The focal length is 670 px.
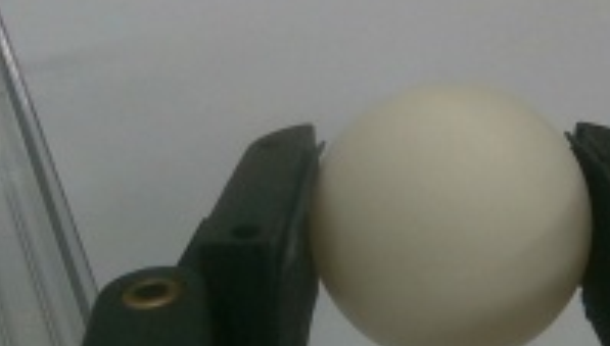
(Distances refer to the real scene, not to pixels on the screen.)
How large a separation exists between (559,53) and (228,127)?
0.472 ft

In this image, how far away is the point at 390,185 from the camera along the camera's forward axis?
7.1cm

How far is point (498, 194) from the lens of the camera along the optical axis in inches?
2.64

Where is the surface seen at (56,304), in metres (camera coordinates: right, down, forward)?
(-0.065, 0.035, 0.186)

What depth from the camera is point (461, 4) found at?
10.99 inches

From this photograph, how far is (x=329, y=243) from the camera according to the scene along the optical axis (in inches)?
3.38

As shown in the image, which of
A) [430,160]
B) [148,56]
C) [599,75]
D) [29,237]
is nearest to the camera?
[430,160]

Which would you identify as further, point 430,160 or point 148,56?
point 148,56

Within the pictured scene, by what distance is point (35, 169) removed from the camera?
209 mm

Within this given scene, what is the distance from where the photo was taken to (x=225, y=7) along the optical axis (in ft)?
0.851

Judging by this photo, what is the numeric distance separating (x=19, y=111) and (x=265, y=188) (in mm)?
156

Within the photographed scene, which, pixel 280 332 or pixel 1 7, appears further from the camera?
pixel 1 7

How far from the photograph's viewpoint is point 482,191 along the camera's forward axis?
67 mm

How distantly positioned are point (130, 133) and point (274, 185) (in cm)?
14.6

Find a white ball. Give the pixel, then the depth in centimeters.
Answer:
(452, 228), 6.8 centimeters

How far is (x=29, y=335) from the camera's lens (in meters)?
0.181

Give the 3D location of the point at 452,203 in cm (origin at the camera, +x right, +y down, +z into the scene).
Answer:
(1.5, 0.3, 6.7)
